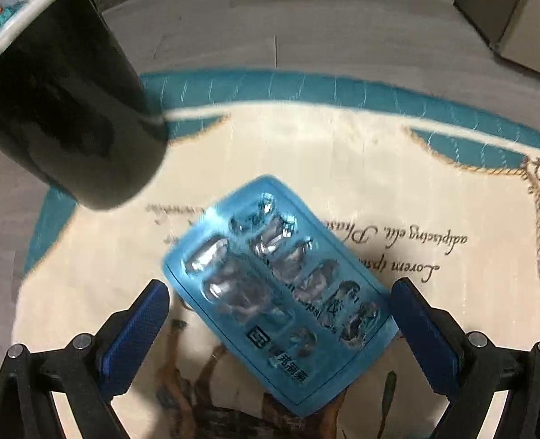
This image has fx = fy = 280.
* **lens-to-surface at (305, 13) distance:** 0.54 meters.
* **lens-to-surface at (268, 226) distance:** 0.12 meters.
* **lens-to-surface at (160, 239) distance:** 0.14 meters.
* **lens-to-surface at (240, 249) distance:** 0.12 meters.
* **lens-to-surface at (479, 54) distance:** 0.44 meters.
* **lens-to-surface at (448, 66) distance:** 0.44 meters.
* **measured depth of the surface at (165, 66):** 0.53 meters.
